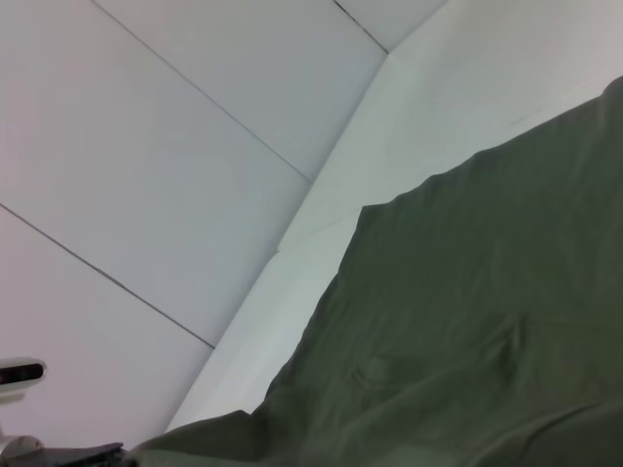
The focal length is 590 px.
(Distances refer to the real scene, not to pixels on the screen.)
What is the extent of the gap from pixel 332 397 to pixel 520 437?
0.723 feet

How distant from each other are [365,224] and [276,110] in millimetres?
530

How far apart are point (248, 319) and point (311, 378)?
1.136ft

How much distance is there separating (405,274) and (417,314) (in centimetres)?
6.9

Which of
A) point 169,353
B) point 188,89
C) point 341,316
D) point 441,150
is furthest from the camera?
point 188,89

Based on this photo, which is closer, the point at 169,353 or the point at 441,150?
the point at 441,150

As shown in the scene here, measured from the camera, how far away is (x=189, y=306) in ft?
3.315

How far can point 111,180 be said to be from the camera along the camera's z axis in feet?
3.311

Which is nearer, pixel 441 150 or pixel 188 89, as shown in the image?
pixel 441 150

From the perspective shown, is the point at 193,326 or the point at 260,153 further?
the point at 260,153

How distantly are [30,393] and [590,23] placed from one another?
87.2cm

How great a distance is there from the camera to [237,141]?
44.64 inches

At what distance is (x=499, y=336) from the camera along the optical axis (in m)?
0.402

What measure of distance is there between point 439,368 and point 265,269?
0.613m

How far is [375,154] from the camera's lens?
0.907 metres

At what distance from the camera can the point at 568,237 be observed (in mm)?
408

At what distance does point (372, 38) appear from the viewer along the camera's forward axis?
1314 millimetres

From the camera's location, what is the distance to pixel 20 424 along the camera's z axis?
0.860 meters

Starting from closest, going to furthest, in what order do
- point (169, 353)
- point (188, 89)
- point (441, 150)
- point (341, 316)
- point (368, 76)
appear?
1. point (341, 316)
2. point (441, 150)
3. point (169, 353)
4. point (188, 89)
5. point (368, 76)

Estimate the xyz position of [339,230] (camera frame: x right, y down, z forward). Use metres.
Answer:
(0.030, -0.009, 0.822)

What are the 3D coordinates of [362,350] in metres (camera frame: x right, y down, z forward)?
(0.041, 0.103, 0.529)

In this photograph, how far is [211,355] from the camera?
95.6 centimetres

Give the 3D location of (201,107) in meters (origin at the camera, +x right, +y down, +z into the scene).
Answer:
(-0.218, -0.244, 1.118)
